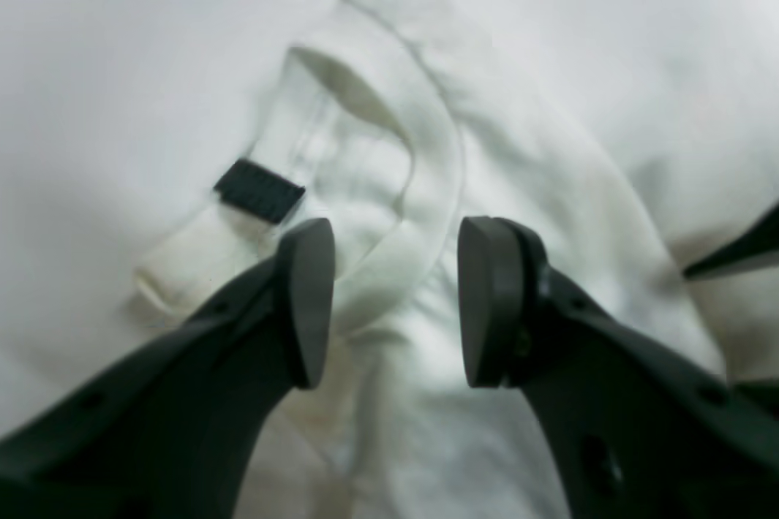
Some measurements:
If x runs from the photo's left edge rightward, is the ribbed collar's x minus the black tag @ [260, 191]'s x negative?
no
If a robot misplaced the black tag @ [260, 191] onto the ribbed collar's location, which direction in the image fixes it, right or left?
left
